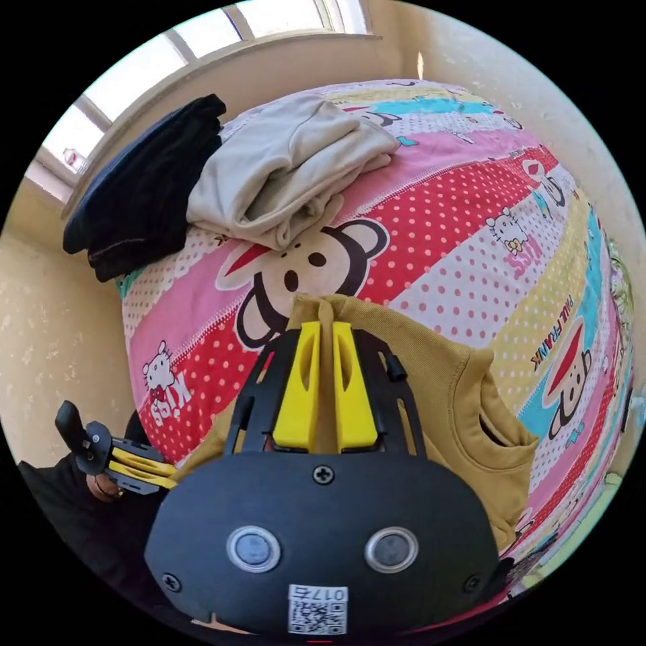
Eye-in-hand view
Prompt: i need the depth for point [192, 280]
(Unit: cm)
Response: 23.1 cm or so.

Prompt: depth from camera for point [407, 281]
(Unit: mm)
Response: 180 mm from the camera.

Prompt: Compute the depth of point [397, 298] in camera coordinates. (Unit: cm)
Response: Point [397, 298] sits about 17.7 cm away.

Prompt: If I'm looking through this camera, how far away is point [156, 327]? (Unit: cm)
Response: Roughly 22.8 cm.

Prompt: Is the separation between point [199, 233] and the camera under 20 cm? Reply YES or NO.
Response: NO

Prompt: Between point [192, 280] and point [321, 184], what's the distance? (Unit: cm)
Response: roughly 21.6 cm

